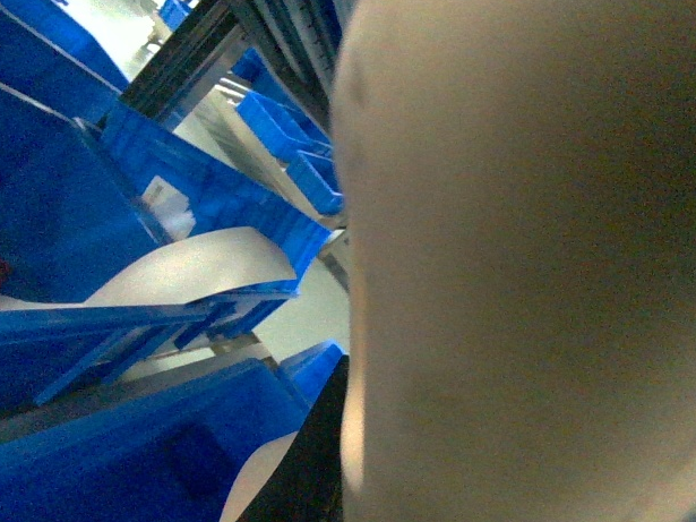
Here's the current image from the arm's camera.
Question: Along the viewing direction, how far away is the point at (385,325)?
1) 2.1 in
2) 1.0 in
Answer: 1) 2.1 in

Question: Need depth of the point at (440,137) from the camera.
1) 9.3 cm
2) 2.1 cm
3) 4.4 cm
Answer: 3) 4.4 cm

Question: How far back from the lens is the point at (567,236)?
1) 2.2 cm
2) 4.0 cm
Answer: 2) 4.0 cm

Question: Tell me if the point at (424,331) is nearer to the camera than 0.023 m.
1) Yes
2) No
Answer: 2) No

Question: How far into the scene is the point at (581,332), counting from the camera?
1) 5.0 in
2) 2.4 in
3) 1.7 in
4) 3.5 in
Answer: 3) 1.7 in

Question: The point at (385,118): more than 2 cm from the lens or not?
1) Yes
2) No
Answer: 1) Yes

